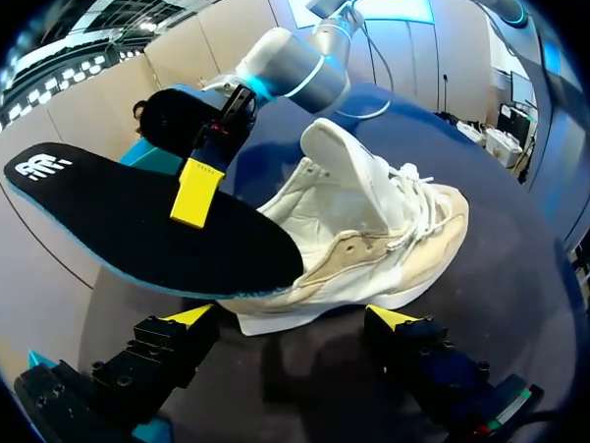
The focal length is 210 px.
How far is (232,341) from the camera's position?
191mm

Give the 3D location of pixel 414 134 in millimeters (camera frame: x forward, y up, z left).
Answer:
(383, 200, -270)

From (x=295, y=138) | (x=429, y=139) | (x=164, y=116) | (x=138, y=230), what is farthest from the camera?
(x=295, y=138)

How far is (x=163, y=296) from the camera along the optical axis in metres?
0.251

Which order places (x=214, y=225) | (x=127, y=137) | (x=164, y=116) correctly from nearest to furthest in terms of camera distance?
(x=214, y=225), (x=164, y=116), (x=127, y=137)

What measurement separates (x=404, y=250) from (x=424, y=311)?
80 millimetres

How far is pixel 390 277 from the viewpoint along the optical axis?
0.151 m

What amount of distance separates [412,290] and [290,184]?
14.9 centimetres

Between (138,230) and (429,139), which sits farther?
(429,139)

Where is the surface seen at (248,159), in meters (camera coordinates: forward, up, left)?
(0.454, 0.142, 0.105)

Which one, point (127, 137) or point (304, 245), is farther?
point (127, 137)

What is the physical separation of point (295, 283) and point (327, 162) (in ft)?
0.292

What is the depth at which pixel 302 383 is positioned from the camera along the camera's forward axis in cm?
14.8

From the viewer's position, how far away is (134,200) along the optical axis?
3.45 inches

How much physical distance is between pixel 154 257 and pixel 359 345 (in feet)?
0.591

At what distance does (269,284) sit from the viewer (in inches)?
4.64

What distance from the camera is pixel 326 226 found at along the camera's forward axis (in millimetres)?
188

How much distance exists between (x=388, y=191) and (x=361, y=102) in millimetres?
613

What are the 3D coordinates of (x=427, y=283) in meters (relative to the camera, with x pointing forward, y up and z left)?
(0.164, -0.058, -0.128)

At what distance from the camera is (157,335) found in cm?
5.9

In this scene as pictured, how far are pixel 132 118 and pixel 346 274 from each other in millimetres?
2755

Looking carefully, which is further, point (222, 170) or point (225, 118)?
point (225, 118)

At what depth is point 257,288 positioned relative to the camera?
0.110 metres
